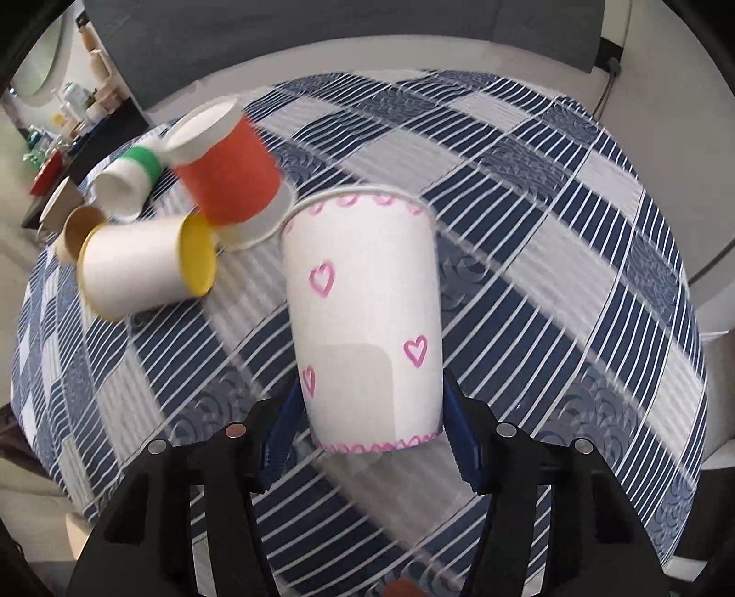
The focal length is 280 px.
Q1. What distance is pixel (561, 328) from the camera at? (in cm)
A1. I'd say 13.5 cm.

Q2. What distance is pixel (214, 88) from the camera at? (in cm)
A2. Pixel (214, 88) sits about 46.0 cm away.

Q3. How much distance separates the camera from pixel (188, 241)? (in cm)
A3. 14.3 cm or so.

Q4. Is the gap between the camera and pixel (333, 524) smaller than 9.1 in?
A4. Yes

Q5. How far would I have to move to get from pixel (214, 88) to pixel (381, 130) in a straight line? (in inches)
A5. roughly 23.2 in

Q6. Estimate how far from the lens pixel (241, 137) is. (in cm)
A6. 12.5 cm from the camera.

